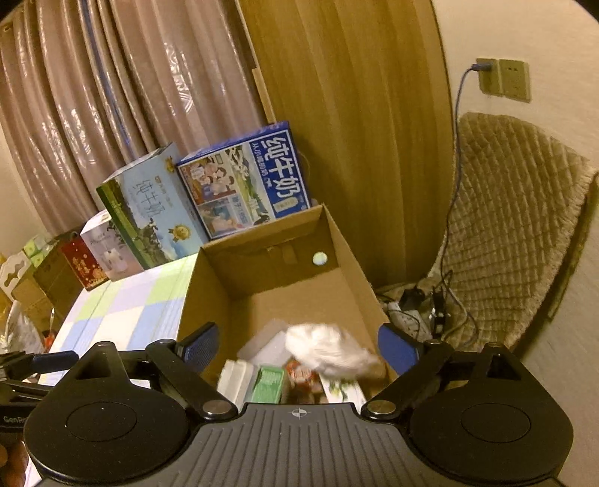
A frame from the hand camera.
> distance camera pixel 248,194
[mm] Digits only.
636
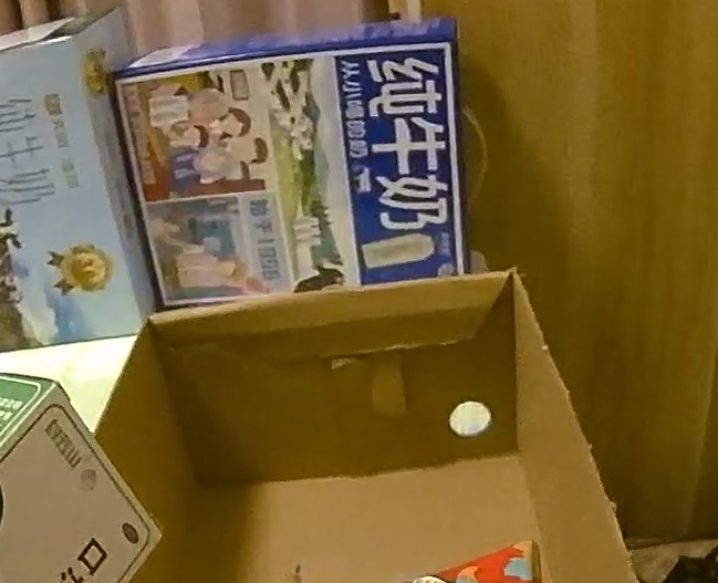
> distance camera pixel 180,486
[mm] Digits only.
474
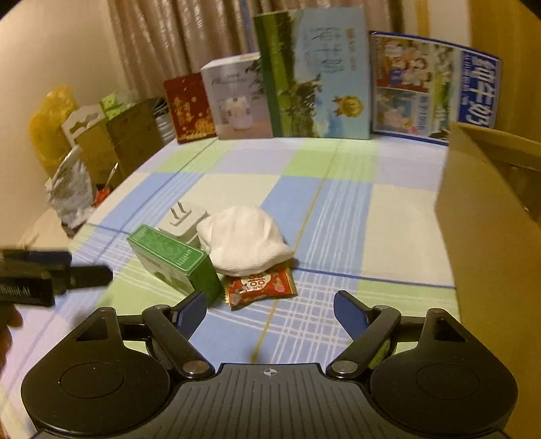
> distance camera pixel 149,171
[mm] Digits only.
500
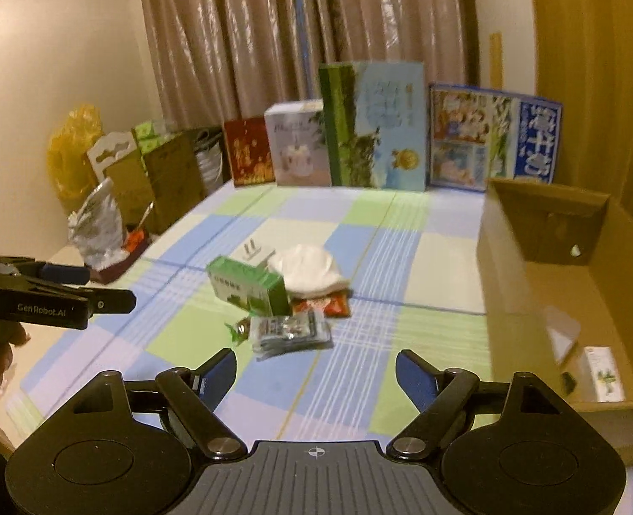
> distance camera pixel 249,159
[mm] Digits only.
709
